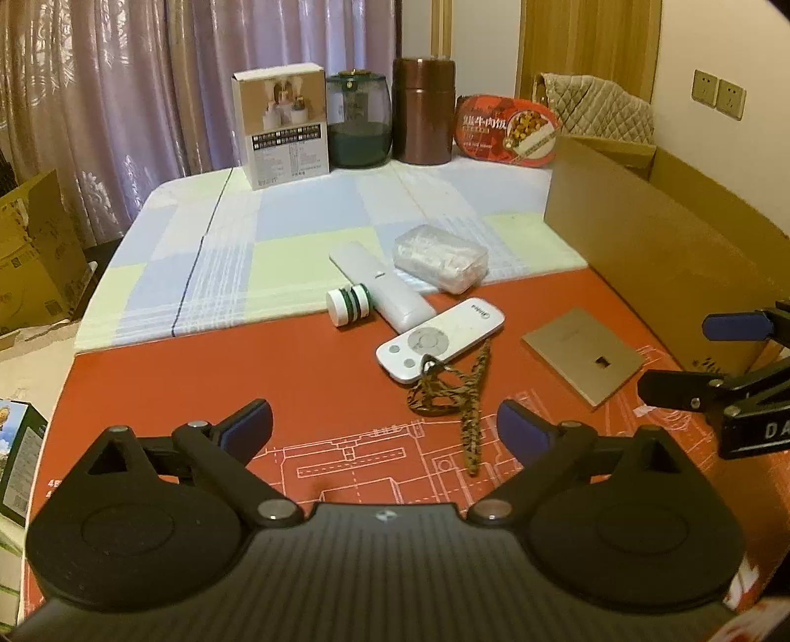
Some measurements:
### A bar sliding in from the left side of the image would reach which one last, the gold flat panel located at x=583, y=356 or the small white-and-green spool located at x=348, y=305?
The gold flat panel.

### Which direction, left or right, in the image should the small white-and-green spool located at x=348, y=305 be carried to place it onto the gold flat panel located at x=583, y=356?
Right.

